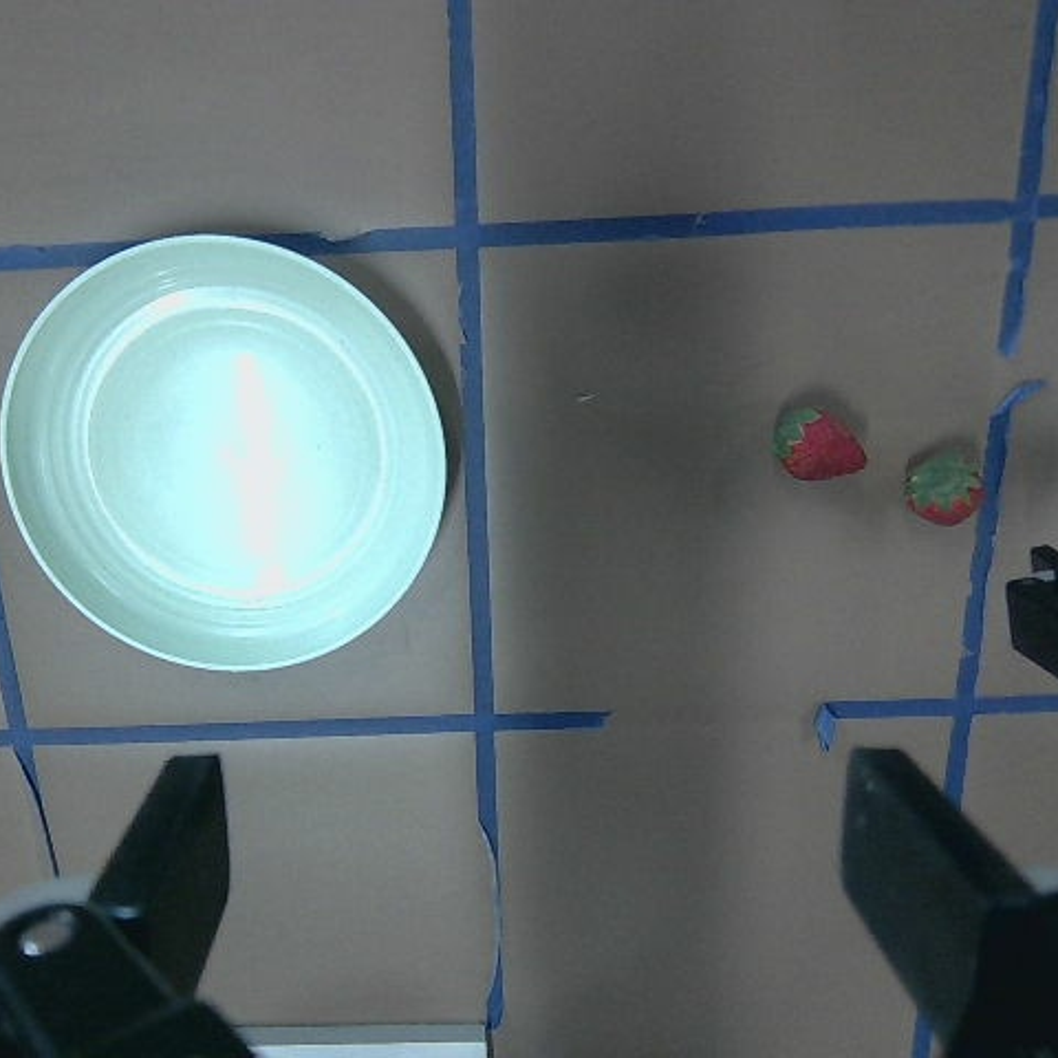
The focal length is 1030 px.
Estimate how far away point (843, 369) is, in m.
0.460
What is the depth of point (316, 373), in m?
0.459
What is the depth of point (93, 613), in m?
0.476
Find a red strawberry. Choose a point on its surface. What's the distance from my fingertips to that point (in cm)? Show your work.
Where the fingertips would meet: at (533, 775), depth ≈ 15.9 cm
Red strawberry: at (816, 446), depth ≈ 44.3 cm
Ahead = object depth − fingertip depth = 44.3 − 15.9 = 28.4 cm
Right of the fingertips ≈ 14.2 cm
Down from the fingertips ≈ -7.2 cm
Straight-line distance = √(ahead² + right² + down²) = √(28.4² + 14.2² + (-7.2)²) = 32.6 cm
